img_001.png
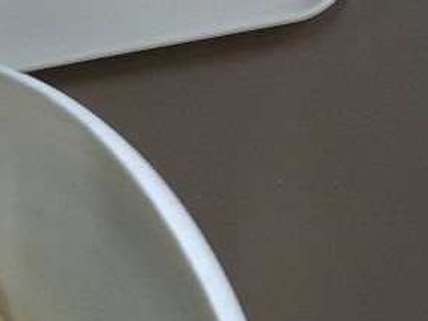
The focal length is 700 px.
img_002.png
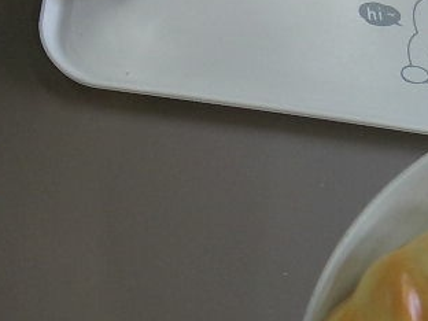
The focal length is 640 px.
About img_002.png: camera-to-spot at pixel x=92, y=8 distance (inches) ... 14.4
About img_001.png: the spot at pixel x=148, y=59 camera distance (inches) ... 14.3
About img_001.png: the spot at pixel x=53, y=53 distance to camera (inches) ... 15.1
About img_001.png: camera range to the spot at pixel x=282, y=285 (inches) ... 13.0
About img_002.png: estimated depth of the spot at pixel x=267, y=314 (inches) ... 13.5
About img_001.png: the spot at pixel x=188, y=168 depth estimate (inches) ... 13.8
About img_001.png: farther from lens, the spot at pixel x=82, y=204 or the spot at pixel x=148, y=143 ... spot at pixel x=148, y=143
